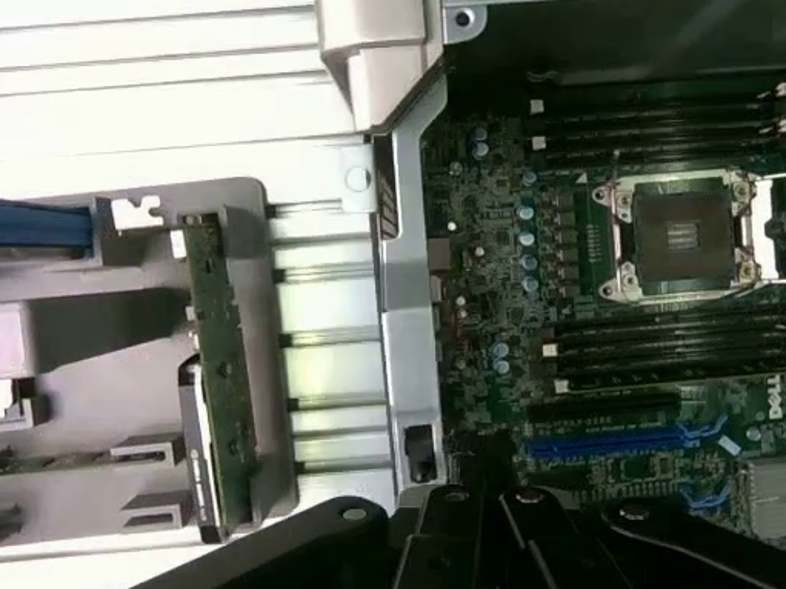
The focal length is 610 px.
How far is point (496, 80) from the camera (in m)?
0.332
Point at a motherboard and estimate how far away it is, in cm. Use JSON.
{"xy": [674, 266], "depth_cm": 35.4}
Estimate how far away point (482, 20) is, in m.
0.204
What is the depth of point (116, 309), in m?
0.297
